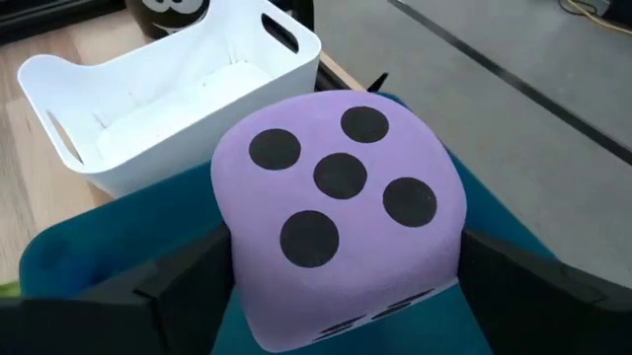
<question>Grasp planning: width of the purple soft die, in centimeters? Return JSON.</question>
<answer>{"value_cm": 7.1}</answer>
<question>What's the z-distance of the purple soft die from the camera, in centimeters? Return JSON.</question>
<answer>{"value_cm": 9.4}</answer>
